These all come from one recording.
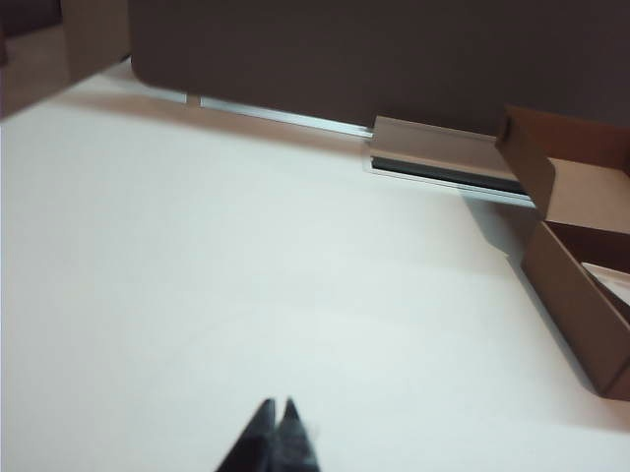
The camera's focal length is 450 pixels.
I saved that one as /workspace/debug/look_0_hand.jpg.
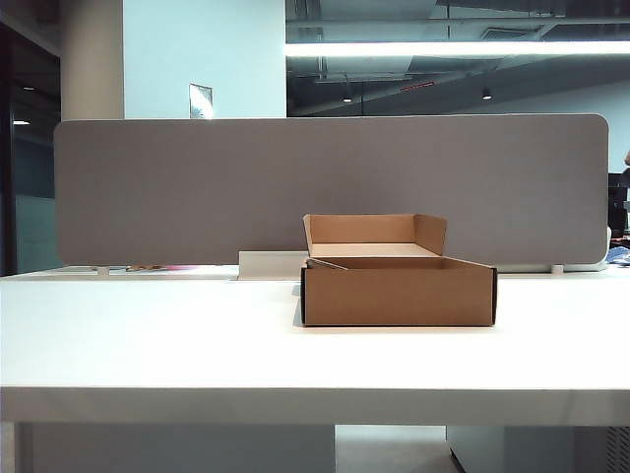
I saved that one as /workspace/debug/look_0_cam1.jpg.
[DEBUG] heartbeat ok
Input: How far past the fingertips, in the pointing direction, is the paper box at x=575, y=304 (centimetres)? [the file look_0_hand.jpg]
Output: 27.7 centimeters
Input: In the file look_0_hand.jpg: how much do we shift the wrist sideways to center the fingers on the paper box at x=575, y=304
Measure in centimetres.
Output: 24.4 centimeters right
